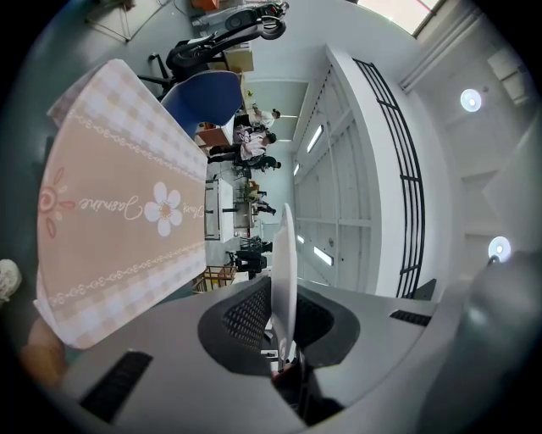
Prompt: Which is at a greater distance from the camera, the surface at (181, 217) or the surface at (278, 143)? Answer in JSON.
Response: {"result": "surface at (278, 143)"}

Prompt: Which is at a greater distance from the camera, the surface at (367, 210) or the surface at (212, 164)? Answer in JSON.
Response: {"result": "surface at (212, 164)"}

Prompt: Which is at a greater distance from the camera, the surface at (384, 240) or the surface at (327, 142)? Answer in JSON.
Response: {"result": "surface at (327, 142)"}

Prompt: What depth would a depth sensor at the camera report for the surface at (381, 164) (m)? Answer in JSON.
Response: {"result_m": 1.25}

